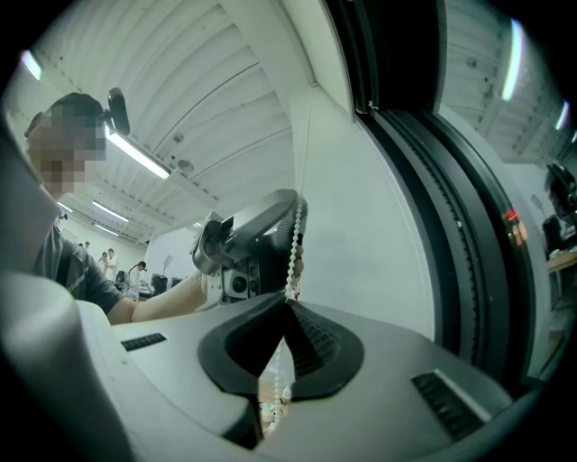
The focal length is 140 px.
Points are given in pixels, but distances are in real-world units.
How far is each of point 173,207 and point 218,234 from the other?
3267 millimetres

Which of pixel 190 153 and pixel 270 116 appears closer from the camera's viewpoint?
pixel 270 116

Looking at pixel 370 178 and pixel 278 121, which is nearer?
pixel 370 178

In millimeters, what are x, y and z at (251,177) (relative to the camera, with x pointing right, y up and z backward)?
(-462, 718, -1788)

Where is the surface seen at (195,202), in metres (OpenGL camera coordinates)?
(-1.716, 0.510, -2.320)

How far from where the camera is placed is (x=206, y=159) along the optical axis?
1458 millimetres

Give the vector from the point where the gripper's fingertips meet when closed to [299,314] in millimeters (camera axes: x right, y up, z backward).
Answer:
(17, -4, 25)

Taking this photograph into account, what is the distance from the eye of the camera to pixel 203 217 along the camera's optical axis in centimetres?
236.2

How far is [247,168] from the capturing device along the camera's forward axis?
1642mm

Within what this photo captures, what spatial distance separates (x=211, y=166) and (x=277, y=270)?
1909 millimetres

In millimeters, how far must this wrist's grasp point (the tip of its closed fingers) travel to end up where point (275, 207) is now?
82

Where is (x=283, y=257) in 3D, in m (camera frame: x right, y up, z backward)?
(-0.001, -0.036, -0.170)

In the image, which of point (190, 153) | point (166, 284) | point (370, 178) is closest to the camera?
point (370, 178)

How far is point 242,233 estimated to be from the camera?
0.490 feet

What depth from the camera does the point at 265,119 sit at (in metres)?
1.074

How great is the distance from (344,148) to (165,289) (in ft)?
15.934

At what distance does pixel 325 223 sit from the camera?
0.908 feet

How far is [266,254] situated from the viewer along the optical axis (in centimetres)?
17.1

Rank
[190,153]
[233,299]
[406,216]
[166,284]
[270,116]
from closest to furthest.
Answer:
[233,299] < [406,216] < [270,116] < [190,153] < [166,284]

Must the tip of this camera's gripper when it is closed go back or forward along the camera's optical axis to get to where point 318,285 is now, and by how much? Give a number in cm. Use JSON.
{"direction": "forward", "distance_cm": 13.2}

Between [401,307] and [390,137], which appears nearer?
[401,307]

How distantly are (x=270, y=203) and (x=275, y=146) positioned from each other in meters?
1.509

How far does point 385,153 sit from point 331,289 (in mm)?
326

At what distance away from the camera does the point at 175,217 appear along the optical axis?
110.50 inches

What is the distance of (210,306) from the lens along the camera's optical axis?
0.434ft

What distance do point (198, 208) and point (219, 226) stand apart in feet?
9.125

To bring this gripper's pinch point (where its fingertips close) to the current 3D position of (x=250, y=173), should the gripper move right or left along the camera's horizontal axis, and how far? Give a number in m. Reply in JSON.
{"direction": "left", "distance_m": 0.454}
